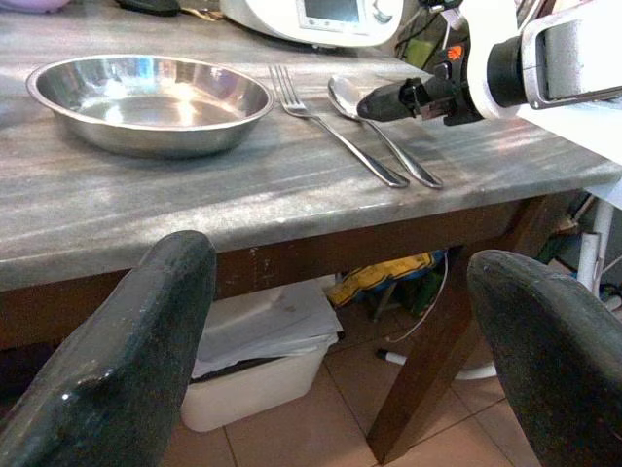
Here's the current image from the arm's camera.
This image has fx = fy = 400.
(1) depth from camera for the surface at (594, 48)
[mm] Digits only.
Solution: 219
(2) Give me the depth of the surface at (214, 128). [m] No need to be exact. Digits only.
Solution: 0.24
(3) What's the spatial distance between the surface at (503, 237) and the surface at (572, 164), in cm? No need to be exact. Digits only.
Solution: 10
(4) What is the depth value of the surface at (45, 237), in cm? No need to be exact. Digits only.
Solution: 19
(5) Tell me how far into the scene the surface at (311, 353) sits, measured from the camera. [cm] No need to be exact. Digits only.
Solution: 79
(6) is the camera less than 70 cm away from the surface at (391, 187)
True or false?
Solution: true
